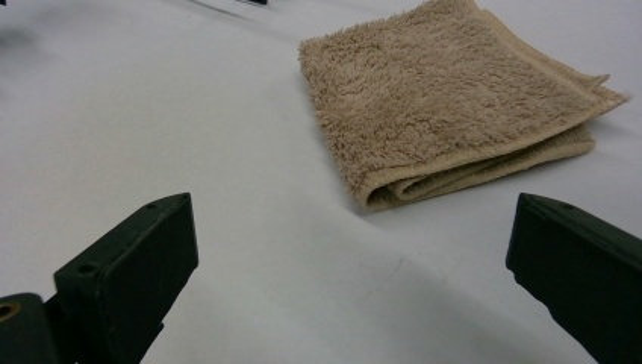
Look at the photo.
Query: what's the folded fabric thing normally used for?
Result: it's normally used for drying or wiping things.
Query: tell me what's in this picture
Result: a folded tan towel lies on a white surface, with the two black fingers of a gripper at the left and right edges.
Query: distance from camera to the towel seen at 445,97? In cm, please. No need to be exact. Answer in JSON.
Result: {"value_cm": 17}
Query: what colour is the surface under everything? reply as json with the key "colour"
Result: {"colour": "white"}
